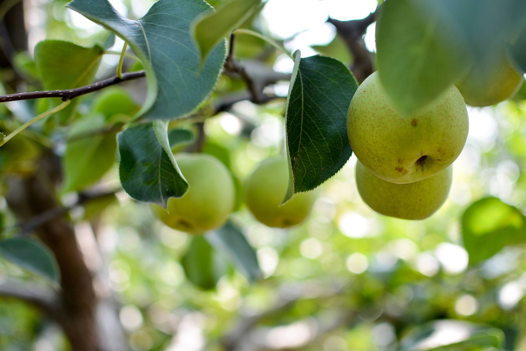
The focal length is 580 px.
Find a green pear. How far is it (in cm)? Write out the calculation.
Pixel: (405, 133)
Edges: (347, 126), (465, 140)
Span in pixels = √((465 - 347)² + (140 - 126)²) = 119 px
Physical span ≈ 7.0 cm
Distance = focal length · physical span / span in pixels = 580 · 7.0 / 119 = 34.1 cm
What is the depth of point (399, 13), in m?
0.28
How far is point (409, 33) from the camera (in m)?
0.28
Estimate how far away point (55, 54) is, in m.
0.43
